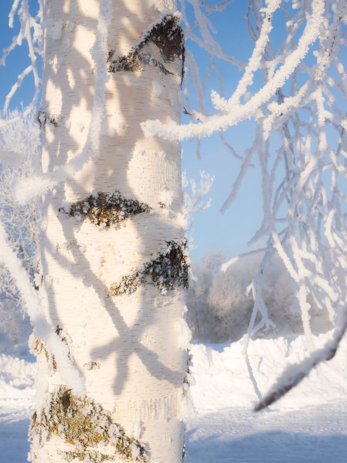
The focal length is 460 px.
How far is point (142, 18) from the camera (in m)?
0.785
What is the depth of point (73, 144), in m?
0.763
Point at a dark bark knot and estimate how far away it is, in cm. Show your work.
Pixel: (107, 208)
Edge pixels: (59, 209), (150, 208)
Apparent size = sqrt((150 - 59)^2 + (209 - 208)^2) = 91 px
Actual size ≈ 14.5 cm
Depth = focal length * actual size / apparent size = 460 * 14.5 / 91 = 73.3 cm
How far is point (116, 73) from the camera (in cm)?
75.7
